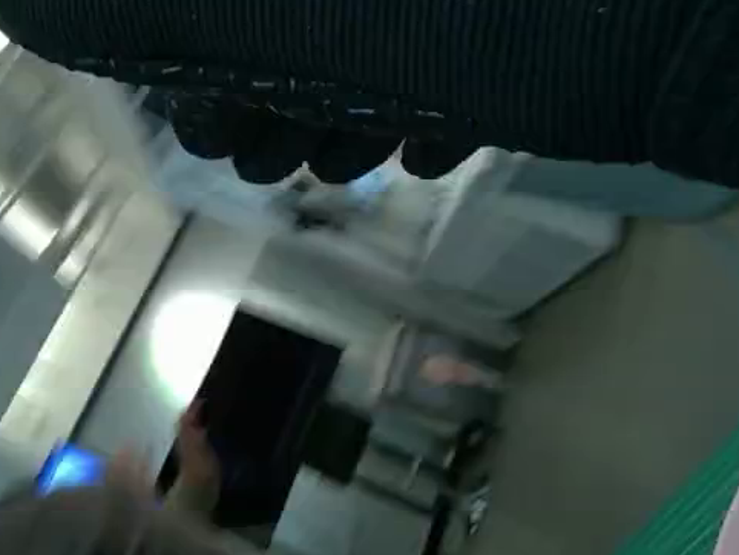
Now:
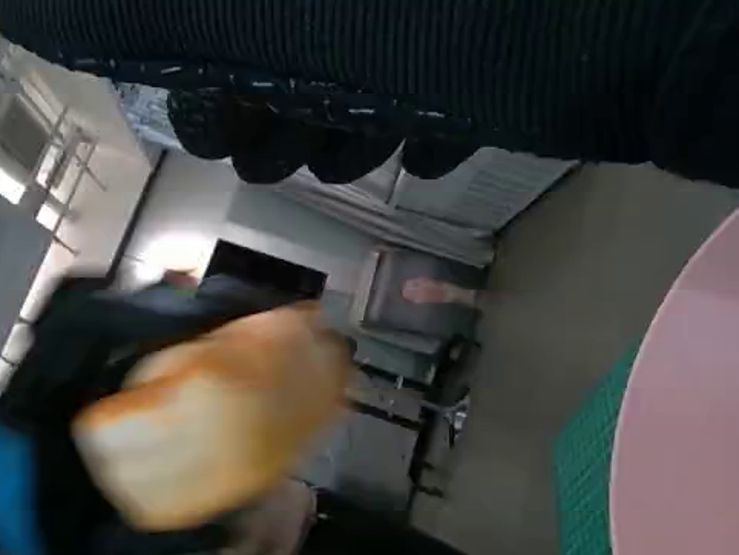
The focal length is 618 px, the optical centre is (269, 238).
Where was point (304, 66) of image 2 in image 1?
on the gripper
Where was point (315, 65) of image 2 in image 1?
on the gripper
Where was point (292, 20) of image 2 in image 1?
on the gripper
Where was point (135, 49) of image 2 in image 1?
on the gripper
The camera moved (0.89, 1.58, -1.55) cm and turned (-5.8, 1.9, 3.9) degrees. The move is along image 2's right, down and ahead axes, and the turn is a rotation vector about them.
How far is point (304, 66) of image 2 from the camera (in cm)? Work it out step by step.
Same point in image 1: it moves with the camera, so can't triangulate
Depth ≈ 6.4 cm
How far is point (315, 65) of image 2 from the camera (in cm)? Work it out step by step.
Same point in image 1: it moves with the camera, so can't triangulate
Depth ≈ 6.3 cm
